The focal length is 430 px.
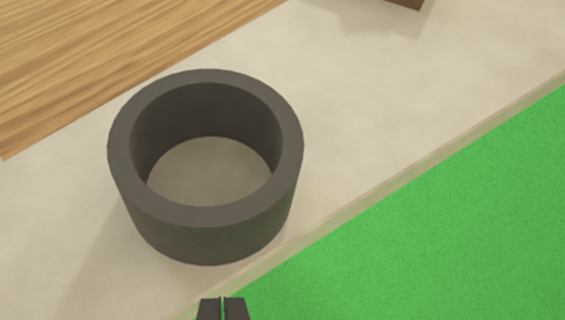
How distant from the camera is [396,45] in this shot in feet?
1.09

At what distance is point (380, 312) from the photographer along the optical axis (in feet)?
3.53

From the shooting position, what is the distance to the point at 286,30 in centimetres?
33.3

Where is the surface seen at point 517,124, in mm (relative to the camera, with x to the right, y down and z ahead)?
(764, -112, 1485)

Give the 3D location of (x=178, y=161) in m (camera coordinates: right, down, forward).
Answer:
(-0.064, 0.001, 0.256)

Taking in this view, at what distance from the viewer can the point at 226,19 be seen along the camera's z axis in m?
0.33

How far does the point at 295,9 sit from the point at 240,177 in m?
0.16

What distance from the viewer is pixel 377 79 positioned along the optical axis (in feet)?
1.02

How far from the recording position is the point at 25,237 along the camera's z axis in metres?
0.22

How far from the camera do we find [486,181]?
4.398 feet

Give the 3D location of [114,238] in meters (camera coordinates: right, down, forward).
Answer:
(-0.092, 0.043, 0.223)

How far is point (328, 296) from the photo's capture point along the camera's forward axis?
3.554ft

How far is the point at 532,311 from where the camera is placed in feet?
3.68
